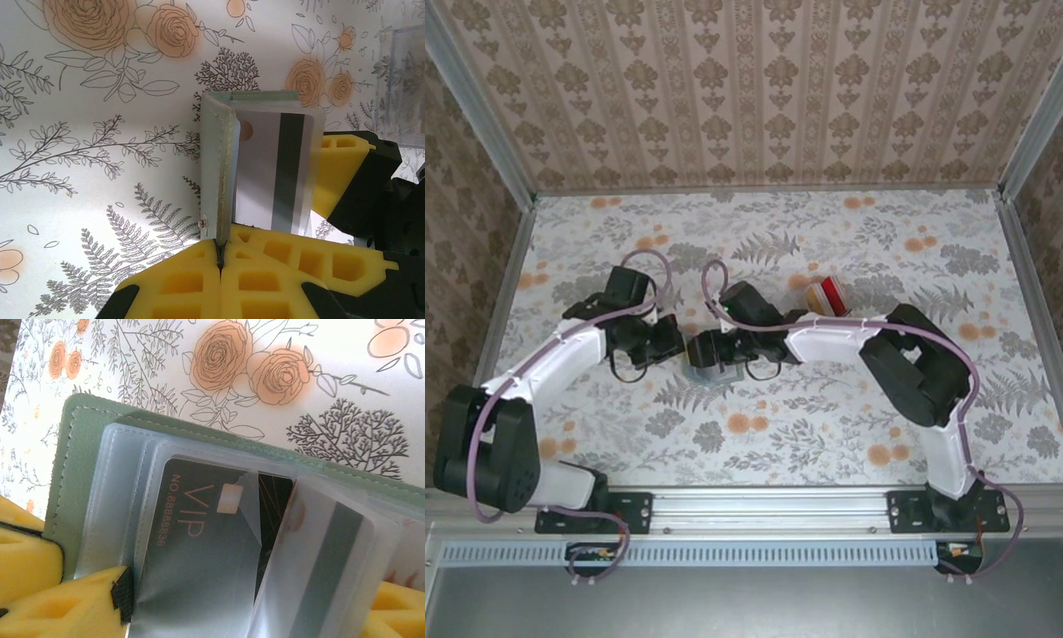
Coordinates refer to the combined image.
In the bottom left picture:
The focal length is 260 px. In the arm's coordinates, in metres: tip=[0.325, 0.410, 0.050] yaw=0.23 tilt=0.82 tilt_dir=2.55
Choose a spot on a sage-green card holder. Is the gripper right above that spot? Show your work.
Sage-green card holder: at (84, 445)
Going straight down, the gripper lands at: (217, 577)
Offset right in the image ≈ -0.015 m
Offset up in the image ≈ 0.042 m
Image right, in the arm's axes = (cos(yaw), sin(yaw)) = (cos(0.23), sin(0.23)) = (0.974, 0.228)
Image up, in the arm's axes = (-sin(yaw), cos(yaw)) = (-0.228, 0.974)
Move = offset right * image right + offset up * image up = -0.015 * (0.974, 0.228) + 0.042 * (-0.228, 0.974) = (-0.024, 0.037) m
New position = tip + move = (0.325, 0.410) + (-0.024, 0.037) = (0.301, 0.447) m
Distance to move = sqrt((-0.024)^2 + 0.037^2) = 0.044 m
Lined up (within 0.02 m)? 0.044 >= 0.02, so no
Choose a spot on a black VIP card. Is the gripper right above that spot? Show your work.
Black VIP card: at (200, 538)
Going straight down, the gripper lands at: (217, 577)
Offset right in the image ≈ 0.006 m (as if seen from straight overhead; perspective puts the point's pixel left of the landing spot)
Offset up in the image ≈ 0.015 m
Image right, in the arm's axes = (cos(yaw), sin(yaw)) = (cos(0.23), sin(0.23)) = (0.974, 0.228)
Image up, in the arm's axes = (-sin(yaw), cos(yaw)) = (-0.228, 0.974)
Move = offset right * image right + offset up * image up = 0.006 * (0.974, 0.228) + 0.015 * (-0.228, 0.974) = (0.002, 0.016) m
New position = tip + move = (0.325, 0.410) + (0.002, 0.016) = (0.327, 0.426) m
Distance to move = sqrt(0.002^2 + 0.016^2) = 0.016 m
Lined up (within 0.02 m)? 0.016 < 0.02, so yes
